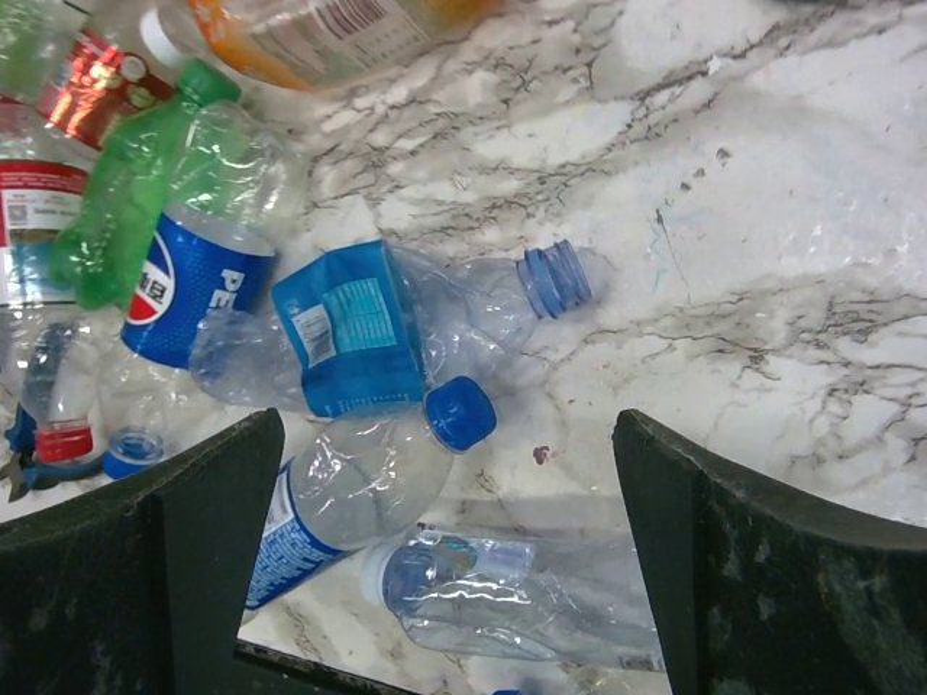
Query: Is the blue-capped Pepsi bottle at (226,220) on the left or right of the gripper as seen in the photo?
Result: Left.
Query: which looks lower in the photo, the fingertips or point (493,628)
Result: Point (493,628).
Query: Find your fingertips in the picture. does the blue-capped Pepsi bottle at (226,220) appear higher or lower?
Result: Higher.
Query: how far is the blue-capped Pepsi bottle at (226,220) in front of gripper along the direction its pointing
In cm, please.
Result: 16.1cm.
